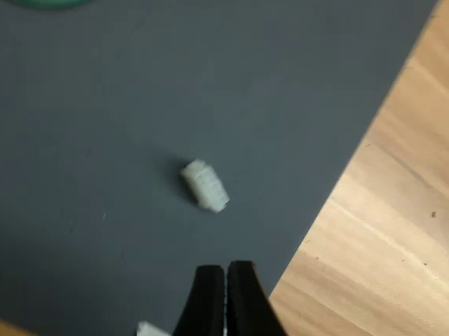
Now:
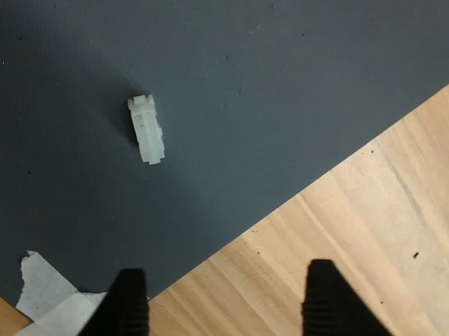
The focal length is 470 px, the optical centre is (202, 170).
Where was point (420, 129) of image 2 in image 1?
[395, 116]
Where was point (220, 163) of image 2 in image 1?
[262, 194]
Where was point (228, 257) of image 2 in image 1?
[295, 271]
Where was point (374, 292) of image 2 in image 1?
[416, 257]
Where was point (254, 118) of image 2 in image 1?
[275, 150]
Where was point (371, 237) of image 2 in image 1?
[395, 213]
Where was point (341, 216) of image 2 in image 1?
[366, 203]
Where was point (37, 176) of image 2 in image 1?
[129, 257]
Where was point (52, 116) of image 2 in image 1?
[128, 204]
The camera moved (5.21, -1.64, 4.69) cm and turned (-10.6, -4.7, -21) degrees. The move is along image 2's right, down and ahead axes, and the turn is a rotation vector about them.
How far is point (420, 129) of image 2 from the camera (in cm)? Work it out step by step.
Match in image 1: (395, 116)
Lens distortion: small
Corrected for the turn = (395, 116) rotated by (10.6, 4.7, 21) degrees = (470, 109)
Parallax in x = 470 - 420 = 50 px
Pixels from centre = 470 - 202 = 268 px
Depth = (focal length × move right - pixels from centre × move ahead) / parallax = (470 × 5.21 - 268 × 4.69) / 50 = (2448.7 - 1256.92) / 50 = 1191.78 / 50 = 23.8 cm
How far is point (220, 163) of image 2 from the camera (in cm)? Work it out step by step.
Match in image 1: (262, 194)
Lens distortion: small
Corrected for the turn = (262, 194) rotated by (10.6, 4.7, 21) degrees = (304, 136)
Parallax in x = 304 - 220 = 84 px
Pixels from centre = 304 - 202 = 102 px
Depth = (focal length × move right - pixels from centre × move ahead) / parallax = (470 × 5.21 - 102 × 4.69) / 84 = (2448.7 - 478.38) / 84 = 1970.32 / 84 = 23.5 cm
